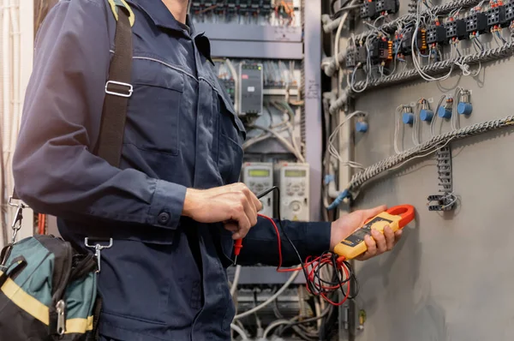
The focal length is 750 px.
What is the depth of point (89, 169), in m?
1.238
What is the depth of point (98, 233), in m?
1.306
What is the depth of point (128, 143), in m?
1.326
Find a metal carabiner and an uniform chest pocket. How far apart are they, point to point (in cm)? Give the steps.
Metal carabiner: pixel (16, 218), depth: about 136.8 cm
Uniform chest pocket: pixel (154, 107), depth: about 134.1 cm
Offset in the image plane: about 32.3 cm
Depth offset = 136.8 - 134.1 = 2.7 cm
Straight-line distance = sqrt(offset in the image plane^2 + depth offset^2) = sqrt(32.3^2 + 2.7^2) = 32.4 cm
